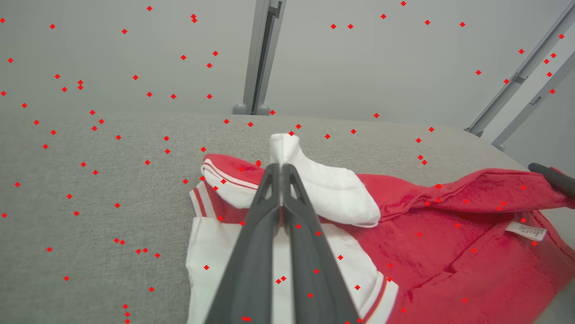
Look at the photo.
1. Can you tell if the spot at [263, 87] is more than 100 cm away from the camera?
no
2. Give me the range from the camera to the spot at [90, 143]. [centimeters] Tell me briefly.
22.8 cm, roughly.
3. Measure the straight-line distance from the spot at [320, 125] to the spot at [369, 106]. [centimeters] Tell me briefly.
About 45.9 cm.
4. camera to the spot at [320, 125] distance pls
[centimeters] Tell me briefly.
It's 37.7 cm away.
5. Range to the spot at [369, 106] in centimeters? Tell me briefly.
I'd estimate 75.9 cm.
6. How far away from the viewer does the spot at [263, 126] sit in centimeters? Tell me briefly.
It's about 33.2 cm away.
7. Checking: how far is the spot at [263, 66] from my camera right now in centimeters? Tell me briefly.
Its depth is about 58.4 cm.
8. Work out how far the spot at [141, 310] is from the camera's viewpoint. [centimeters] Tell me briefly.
The spot at [141, 310] sits about 13.2 cm away.
